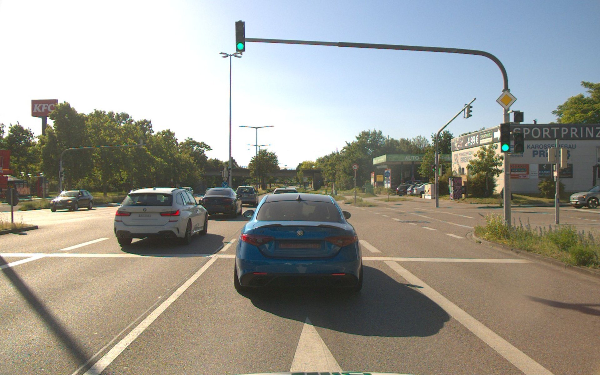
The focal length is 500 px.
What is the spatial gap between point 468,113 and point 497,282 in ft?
87.4

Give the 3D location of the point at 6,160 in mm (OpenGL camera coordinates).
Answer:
(-38649, 2943, -65351)

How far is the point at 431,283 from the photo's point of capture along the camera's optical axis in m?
8.36

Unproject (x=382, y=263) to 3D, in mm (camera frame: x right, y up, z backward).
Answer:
(1600, -1542, -10343)

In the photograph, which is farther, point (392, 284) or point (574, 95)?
point (574, 95)

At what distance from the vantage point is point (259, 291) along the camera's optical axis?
248 inches

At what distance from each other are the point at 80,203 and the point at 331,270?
1410 inches

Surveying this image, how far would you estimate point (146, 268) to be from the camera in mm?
9451

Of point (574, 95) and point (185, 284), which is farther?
point (574, 95)

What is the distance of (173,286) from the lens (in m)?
7.66

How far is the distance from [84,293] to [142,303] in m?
1.14

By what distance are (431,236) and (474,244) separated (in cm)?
217

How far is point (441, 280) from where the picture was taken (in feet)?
28.0

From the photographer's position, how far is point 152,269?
364 inches

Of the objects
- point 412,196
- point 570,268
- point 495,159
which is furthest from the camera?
point 412,196

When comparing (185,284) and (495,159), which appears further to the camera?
(495,159)

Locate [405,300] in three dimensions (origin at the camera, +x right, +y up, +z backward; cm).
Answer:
(142, -155, -709)

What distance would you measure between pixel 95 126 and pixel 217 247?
65219 millimetres

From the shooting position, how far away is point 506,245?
1303cm

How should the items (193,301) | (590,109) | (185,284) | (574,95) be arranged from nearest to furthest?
(193,301) < (185,284) < (574,95) < (590,109)

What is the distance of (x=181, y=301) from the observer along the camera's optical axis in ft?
22.5

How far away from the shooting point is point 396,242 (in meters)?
14.3

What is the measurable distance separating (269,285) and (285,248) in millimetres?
487
